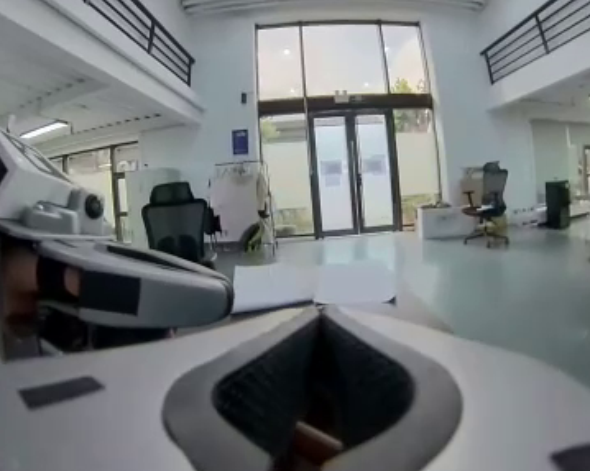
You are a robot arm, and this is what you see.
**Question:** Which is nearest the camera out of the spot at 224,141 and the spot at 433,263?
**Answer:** The spot at 433,263

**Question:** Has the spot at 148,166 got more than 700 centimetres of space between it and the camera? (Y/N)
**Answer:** N

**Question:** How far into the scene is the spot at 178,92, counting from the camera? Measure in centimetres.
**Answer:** 317 centimetres

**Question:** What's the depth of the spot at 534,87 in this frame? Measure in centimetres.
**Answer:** 237 centimetres

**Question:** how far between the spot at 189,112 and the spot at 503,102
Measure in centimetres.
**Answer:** 562 centimetres

